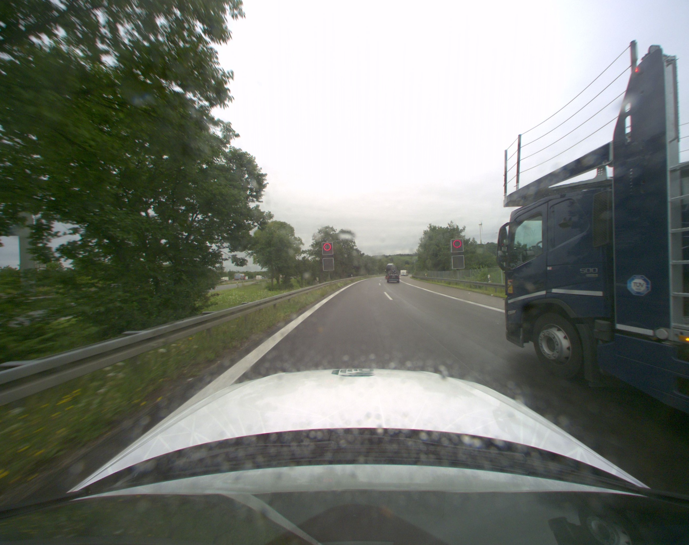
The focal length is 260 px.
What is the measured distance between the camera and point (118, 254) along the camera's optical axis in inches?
375

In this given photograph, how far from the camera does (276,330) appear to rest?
6.97 meters

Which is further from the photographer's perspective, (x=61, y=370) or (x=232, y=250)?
(x=232, y=250)

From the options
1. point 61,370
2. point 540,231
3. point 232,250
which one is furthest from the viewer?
point 232,250

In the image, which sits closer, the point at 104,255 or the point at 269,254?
the point at 104,255

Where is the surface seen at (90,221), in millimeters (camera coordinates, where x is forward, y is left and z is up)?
(6181, 6201, 1172)

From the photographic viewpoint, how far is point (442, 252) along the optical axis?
162ft

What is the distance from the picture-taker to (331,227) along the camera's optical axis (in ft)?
124

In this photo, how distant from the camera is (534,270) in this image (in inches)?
157

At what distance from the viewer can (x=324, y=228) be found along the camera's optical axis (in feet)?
125

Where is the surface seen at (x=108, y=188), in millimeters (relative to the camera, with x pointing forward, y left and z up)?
(5456, 5095, 1714)

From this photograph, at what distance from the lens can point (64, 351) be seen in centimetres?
307

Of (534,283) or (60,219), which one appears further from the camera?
(60,219)

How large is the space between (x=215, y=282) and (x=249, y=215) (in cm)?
290

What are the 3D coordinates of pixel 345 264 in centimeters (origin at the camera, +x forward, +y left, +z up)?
(6703, 103, 154)

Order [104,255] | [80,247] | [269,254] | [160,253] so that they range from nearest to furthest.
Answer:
[80,247], [104,255], [160,253], [269,254]

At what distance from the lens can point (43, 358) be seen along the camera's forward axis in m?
2.67

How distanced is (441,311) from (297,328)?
5.86 m

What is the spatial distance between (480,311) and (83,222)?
1345 centimetres

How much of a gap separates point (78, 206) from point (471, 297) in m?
17.7

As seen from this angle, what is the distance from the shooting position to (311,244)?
3871 centimetres

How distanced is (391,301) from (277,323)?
7.56 metres

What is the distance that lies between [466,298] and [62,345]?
15.9 metres
